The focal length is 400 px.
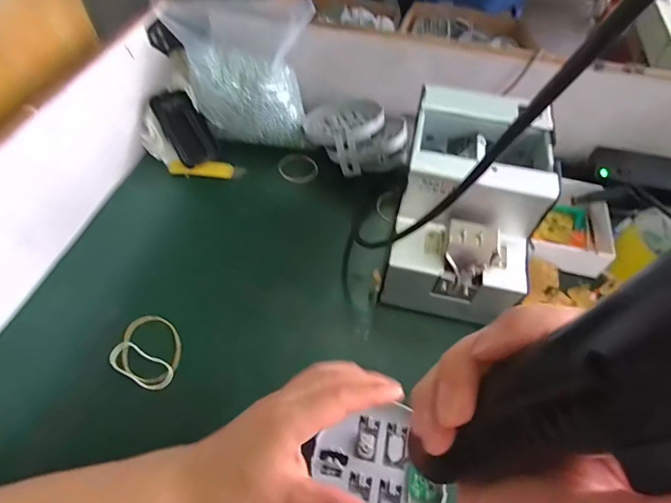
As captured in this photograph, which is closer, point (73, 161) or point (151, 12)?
point (73, 161)

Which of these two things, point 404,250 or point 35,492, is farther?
point 404,250

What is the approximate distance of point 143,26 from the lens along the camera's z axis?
498 millimetres

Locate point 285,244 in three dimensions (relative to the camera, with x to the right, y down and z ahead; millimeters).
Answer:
(-61, -8, 491)

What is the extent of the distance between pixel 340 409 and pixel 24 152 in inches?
14.36

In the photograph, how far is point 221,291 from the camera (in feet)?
1.576

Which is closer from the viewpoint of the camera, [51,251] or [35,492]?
[35,492]

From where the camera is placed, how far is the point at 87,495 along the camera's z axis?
0.889 ft

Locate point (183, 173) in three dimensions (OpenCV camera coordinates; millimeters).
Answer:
(-198, -102, 526)

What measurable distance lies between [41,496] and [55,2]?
52.4 cm

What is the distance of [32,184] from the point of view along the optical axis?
390 mm

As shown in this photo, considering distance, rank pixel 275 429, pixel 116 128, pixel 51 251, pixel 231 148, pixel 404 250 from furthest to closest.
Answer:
pixel 231 148 → pixel 116 128 → pixel 51 251 → pixel 404 250 → pixel 275 429

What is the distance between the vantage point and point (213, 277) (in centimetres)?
48.8

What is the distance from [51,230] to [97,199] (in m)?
0.071

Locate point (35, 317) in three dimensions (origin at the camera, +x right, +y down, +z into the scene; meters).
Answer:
(-0.306, 0.067, 0.408)

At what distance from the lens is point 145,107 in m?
0.527

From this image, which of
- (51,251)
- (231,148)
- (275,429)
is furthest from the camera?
(231,148)

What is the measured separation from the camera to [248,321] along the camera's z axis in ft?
1.517

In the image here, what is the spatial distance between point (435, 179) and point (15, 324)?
425mm

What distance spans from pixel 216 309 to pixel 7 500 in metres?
0.243

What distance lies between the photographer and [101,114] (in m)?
0.460

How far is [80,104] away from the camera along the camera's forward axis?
0.428 meters

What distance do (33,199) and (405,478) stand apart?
43.0 centimetres
